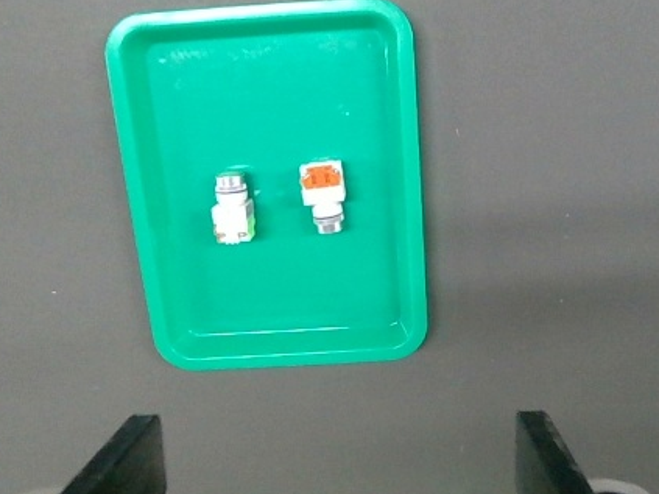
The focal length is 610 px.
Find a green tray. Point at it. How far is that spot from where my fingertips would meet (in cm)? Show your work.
Where the fingertips would meet: pixel (342, 453), depth ≈ 16.4 cm
Green tray: pixel (256, 89), depth ≈ 54.8 cm
Forward = object depth − fingertip depth = 54.8 − 16.4 = 38.4 cm
Right of the fingertips ≈ -10.2 cm
Down from the fingertips ≈ -18.5 cm
Total distance = √(forward² + right² + down²) = √(38.4² + (-10.2)² + (-18.5)²) = 43.8 cm
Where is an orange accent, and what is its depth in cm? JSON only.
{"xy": [318, 178], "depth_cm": 53.9}
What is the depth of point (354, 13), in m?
0.509
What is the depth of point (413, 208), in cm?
54.7
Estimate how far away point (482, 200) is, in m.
0.572
